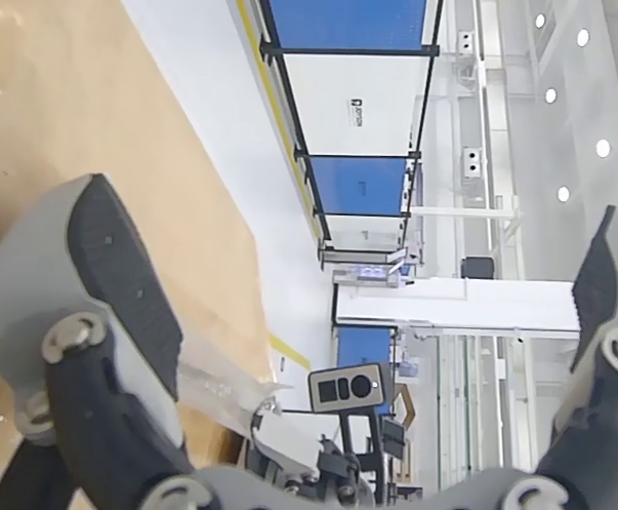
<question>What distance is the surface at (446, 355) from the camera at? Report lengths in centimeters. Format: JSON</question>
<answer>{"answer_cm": 734.8}</answer>
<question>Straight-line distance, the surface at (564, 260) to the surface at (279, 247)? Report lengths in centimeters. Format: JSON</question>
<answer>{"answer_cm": 472.8}</answer>
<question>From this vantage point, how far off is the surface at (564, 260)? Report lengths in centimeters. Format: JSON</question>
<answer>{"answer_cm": 667.7}</answer>
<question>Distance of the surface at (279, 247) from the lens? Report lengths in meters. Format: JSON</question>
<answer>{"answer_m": 3.917}</answer>
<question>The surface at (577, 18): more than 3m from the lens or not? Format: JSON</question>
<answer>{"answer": true}</answer>
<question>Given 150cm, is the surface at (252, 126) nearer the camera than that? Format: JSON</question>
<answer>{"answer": false}</answer>
